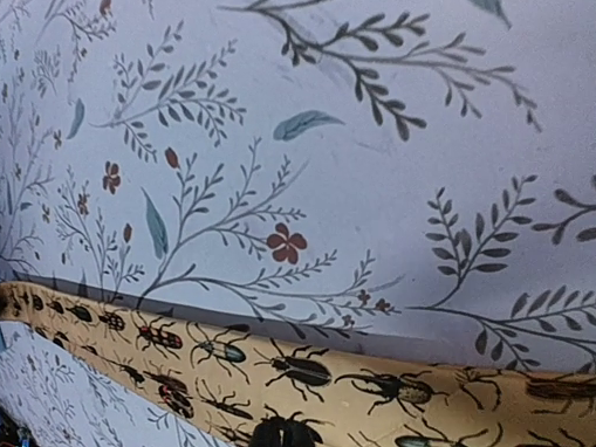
Looking through the camera, point [6, 96] is about 260 millimeters away.
The distance from the camera to point [21, 231] comes out to 263 millimeters.
Looking through the camera, point [117, 174] is about 178 millimeters away.
The distance separating point [117, 174] and point [136, 224] is roughly 27 millimeters.
The z-distance from the camera to point [136, 224] is 174 millimeters.
